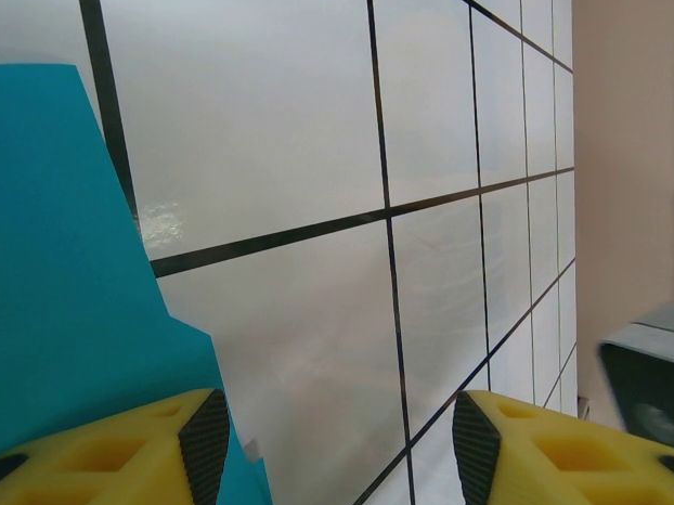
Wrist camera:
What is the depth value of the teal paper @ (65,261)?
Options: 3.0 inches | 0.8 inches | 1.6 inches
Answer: 3.0 inches
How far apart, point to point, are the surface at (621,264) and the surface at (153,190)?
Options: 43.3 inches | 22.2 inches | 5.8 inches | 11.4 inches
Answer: 22.2 inches
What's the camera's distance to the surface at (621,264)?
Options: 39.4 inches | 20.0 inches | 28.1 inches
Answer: 20.0 inches
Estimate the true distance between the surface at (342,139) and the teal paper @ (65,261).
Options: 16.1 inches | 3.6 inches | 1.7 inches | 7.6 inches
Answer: 3.6 inches
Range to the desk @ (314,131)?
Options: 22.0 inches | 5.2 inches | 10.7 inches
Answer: 5.2 inches
